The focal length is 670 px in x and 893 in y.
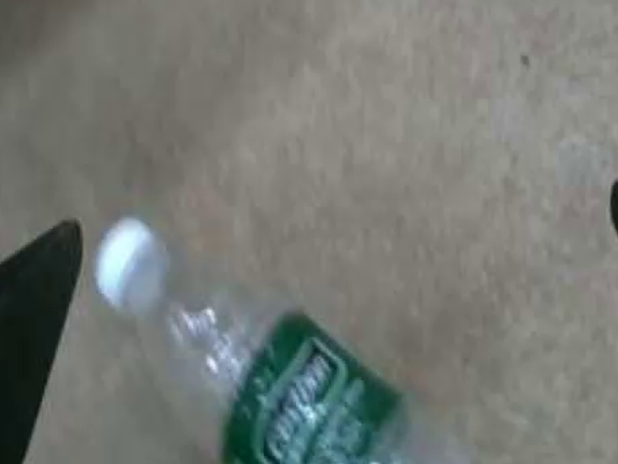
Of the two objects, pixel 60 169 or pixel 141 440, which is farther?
pixel 60 169

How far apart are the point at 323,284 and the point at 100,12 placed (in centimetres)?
21.5

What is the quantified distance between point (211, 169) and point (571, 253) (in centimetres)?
19.3

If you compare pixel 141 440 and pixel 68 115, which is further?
pixel 68 115

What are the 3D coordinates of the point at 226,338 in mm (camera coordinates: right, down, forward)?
(-34, 32, 279)

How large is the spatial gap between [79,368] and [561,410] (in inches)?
8.80

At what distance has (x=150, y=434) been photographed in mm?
309

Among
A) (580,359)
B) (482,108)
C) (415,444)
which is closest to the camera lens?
(415,444)

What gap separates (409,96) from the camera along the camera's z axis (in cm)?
39.4

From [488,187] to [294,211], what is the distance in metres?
0.106

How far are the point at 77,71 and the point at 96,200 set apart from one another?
0.082 metres

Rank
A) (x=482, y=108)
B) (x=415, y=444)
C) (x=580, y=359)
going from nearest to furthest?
1. (x=415, y=444)
2. (x=580, y=359)
3. (x=482, y=108)

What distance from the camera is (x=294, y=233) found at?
0.354 m

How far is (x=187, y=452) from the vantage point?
0.305 meters

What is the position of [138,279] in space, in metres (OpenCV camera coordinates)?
(-0.078, 0.016, 0.308)

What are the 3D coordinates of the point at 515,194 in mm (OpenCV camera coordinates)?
(111, -16, 362)

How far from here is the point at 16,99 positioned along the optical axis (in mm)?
400

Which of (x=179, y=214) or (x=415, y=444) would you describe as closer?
(x=415, y=444)

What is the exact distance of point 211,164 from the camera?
1.233 ft

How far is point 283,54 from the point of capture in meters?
0.412

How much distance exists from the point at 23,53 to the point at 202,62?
4.59 inches

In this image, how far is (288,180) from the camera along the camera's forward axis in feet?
1.214

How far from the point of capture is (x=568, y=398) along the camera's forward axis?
312 mm
